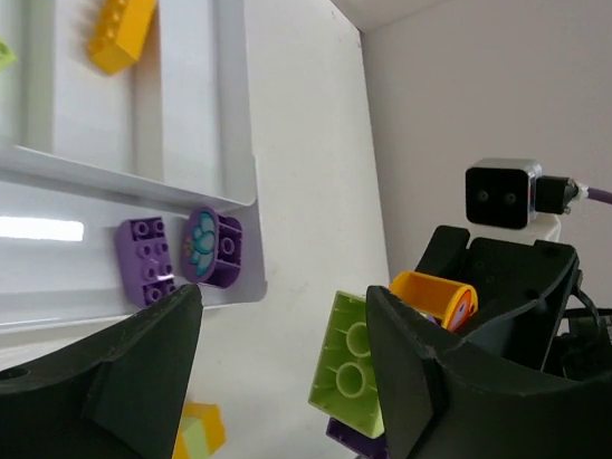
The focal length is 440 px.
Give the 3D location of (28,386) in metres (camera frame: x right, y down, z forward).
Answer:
(-0.040, 0.023, 0.062)

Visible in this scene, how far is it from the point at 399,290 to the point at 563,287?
96 mm

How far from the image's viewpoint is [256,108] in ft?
1.612

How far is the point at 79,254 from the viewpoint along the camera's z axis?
287mm

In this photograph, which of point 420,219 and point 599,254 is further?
point 420,219

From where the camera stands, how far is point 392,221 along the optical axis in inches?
32.03

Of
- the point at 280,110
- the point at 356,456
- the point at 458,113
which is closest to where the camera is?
the point at 280,110

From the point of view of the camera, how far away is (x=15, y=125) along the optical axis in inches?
10.34

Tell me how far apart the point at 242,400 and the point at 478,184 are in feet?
0.919

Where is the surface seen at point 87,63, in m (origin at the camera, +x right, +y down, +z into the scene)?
(-0.156, -0.119, 0.313)

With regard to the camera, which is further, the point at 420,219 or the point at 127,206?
the point at 420,219

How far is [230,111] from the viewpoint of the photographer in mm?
425

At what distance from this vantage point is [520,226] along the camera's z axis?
276 millimetres

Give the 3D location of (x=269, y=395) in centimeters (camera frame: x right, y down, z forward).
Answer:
(-3.7, 16.8, 43.5)

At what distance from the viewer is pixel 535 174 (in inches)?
10.65

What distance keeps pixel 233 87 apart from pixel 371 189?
383 millimetres

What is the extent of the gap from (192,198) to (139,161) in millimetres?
48

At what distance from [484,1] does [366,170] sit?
0.354 m

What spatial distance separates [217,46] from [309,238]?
241 mm

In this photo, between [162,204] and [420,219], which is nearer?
[162,204]

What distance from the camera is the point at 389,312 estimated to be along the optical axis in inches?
4.58

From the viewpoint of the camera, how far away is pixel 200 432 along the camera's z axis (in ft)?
1.026

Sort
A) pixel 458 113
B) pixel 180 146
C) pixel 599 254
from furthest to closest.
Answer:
pixel 458 113 → pixel 599 254 → pixel 180 146
